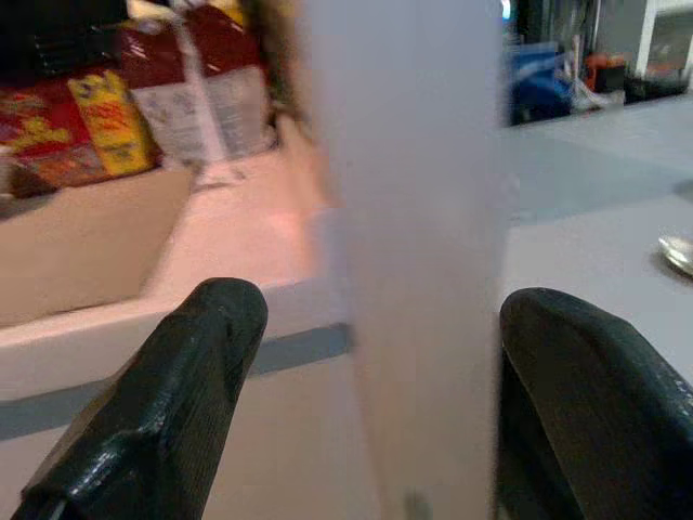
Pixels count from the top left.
How far is the pale upright post located at [406, 217] from where the picture was taken?

approximately 21.2 centimetres

Need to know if the spot at pixel [442, 62] is further from the camera than the spot at pixel [220, 85].

nope

Give me the range from the camera to the spot at pixel [282, 294].

approximately 21.0 centimetres

How far is the spot at pixel [323, 28] from me, looking through this camera?

approximately 16.7 centimetres

I want to know how far the spot at pixel [389, 494] is from the camera.

approximately 30.4 centimetres

Is the spot at pixel [308, 69] farther from the camera than the spot at pixel [211, 117], or is it the other way around?

the spot at pixel [211, 117]

Based on this photo, what's the distance between the pale upright post located at [406, 217] and the spot at pixel [220, 85]?

approximately 31.5 centimetres

Length of the straight line joining the spot at pixel [308, 69] and the spot at pixel [389, 494]?

approximately 27.4 centimetres

